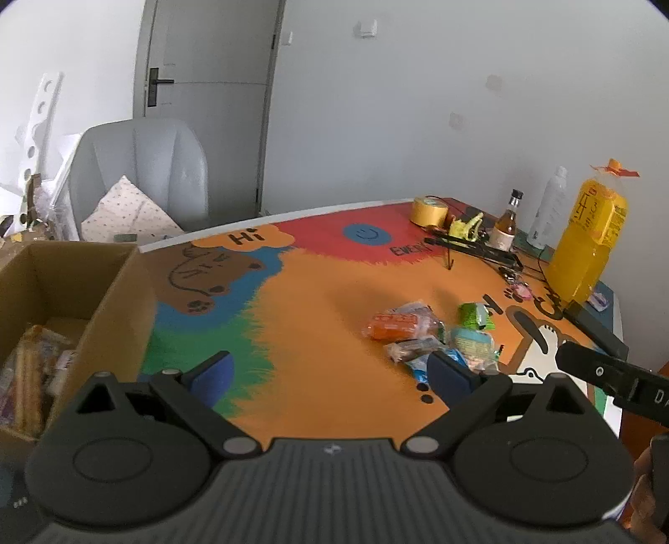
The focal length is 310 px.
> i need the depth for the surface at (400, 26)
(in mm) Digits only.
912
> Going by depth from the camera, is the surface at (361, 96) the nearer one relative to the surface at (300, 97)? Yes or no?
yes
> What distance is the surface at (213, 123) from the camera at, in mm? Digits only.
1615
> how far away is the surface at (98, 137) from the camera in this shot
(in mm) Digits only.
691
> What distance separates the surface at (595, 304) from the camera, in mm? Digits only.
485
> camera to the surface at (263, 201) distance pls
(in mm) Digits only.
2086
